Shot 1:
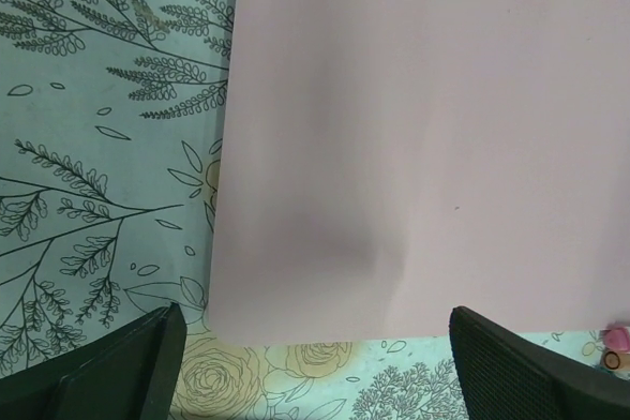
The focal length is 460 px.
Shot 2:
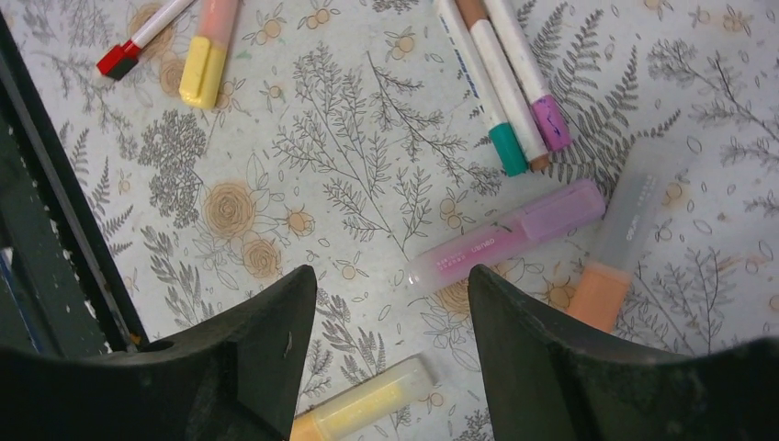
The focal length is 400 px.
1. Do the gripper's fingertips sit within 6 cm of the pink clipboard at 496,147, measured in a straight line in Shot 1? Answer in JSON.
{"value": false}
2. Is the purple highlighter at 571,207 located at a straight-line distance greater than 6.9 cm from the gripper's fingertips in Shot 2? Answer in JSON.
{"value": true}
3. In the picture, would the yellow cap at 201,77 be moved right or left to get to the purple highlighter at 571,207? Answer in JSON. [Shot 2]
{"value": "right"}
